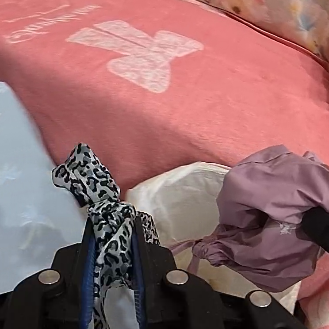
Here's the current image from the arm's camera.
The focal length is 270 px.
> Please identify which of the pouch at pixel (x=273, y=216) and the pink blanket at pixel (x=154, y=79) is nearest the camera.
the pouch
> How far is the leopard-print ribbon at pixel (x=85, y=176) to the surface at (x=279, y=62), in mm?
727 millimetres
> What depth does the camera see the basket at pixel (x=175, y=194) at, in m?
0.396 metres
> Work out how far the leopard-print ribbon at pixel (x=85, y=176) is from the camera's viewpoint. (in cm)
11.6 centimetres
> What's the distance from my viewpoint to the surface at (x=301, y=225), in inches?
6.2 inches
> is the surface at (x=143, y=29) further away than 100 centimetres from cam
no
